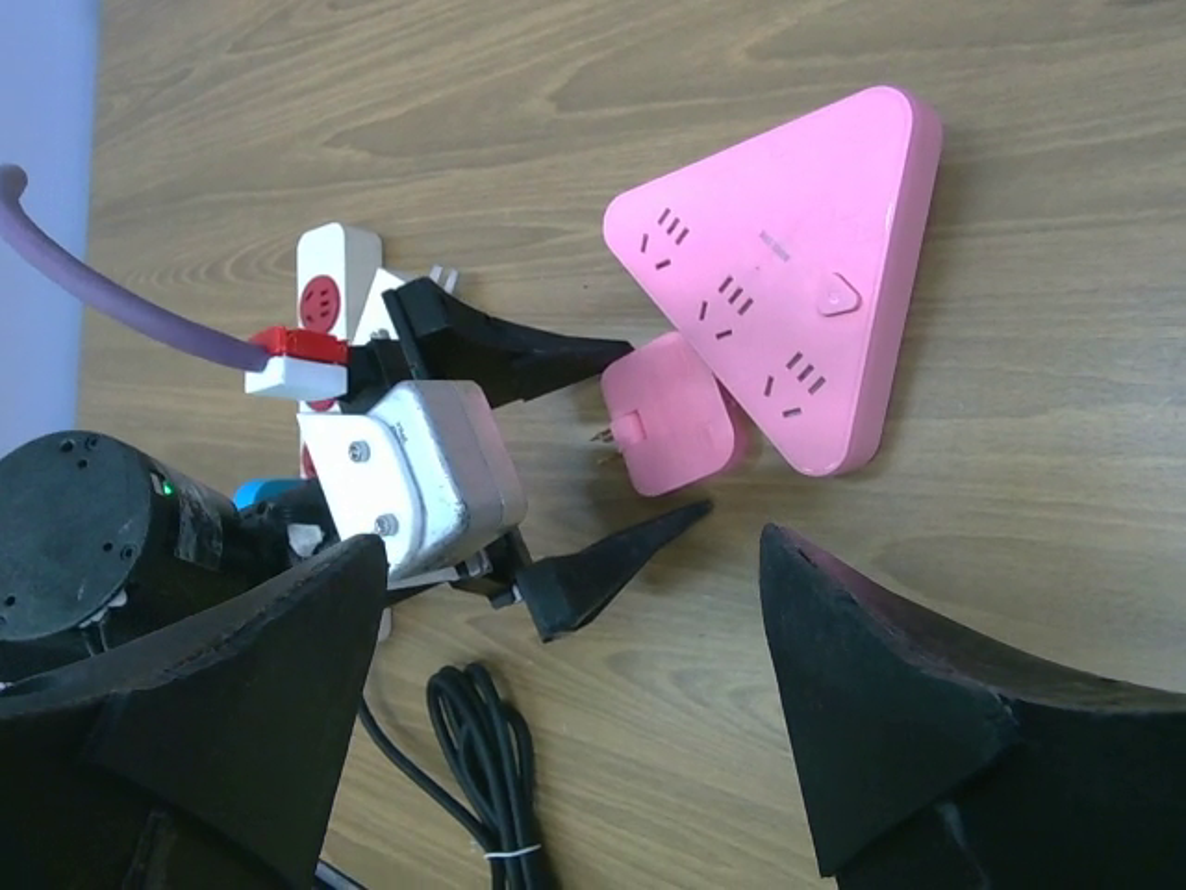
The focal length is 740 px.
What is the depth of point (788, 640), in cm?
12.6
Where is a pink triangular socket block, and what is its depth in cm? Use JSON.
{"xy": [775, 249], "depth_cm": 26.8}
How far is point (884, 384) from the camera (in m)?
0.26
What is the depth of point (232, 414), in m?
0.54
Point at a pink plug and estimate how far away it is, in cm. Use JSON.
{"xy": [677, 431], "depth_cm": 31.5}
